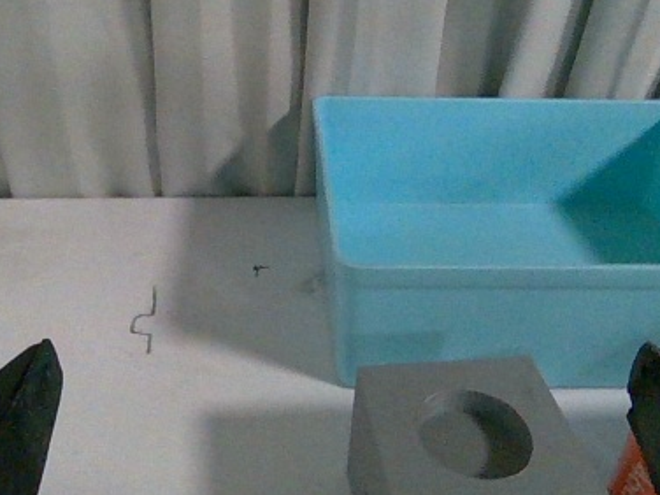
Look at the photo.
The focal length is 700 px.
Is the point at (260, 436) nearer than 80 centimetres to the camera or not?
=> yep
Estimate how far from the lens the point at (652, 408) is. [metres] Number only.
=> 0.100
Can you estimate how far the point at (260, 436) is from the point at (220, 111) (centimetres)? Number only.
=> 27.5
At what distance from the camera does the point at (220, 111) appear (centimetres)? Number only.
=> 56.9
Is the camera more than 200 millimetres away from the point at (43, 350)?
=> nope
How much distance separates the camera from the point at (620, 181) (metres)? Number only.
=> 0.634
